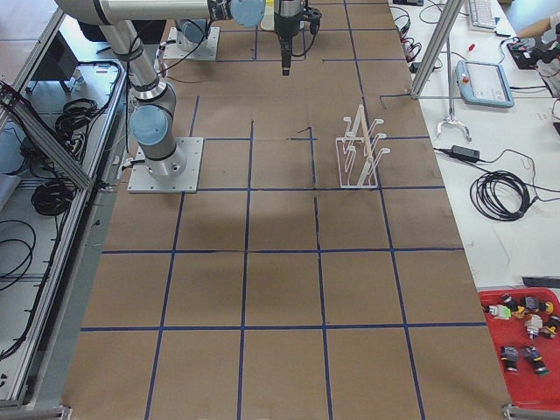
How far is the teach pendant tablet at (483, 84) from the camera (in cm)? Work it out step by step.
Opposite edges: (457, 84), (509, 84)
Actual span ~ 24.0 cm
Apparent span = 509 - 457 = 52 px
Focal length ~ 320 px
Distance = focal length * actual span / apparent span = 320 * 24.0 / 52 = 147.7 cm
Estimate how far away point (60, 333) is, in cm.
169.8
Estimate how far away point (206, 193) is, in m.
1.177
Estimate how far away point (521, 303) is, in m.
1.017
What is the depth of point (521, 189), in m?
1.247
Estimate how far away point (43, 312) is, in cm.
161.4
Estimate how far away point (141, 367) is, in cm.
89.7
